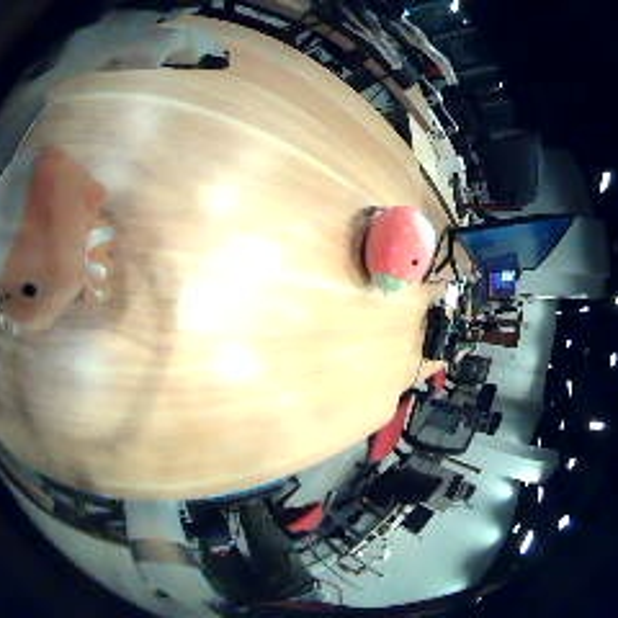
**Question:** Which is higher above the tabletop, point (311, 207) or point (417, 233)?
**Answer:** point (417, 233)

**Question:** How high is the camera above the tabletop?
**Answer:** around 190 mm

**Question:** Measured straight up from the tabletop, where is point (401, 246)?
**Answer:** around 74 mm

